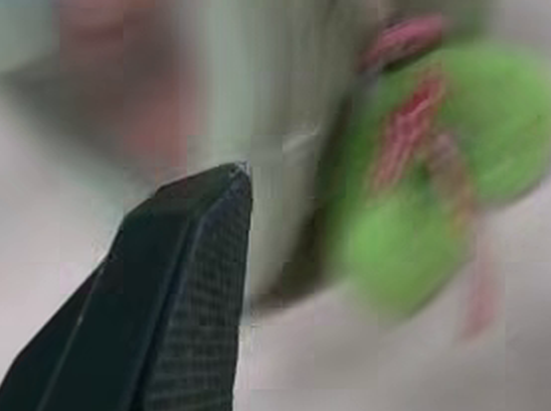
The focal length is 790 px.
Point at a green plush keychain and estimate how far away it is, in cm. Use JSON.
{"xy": [450, 137], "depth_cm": 20.7}
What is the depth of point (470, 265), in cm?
19.9
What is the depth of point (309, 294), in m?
0.194
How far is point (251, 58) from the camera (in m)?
0.142
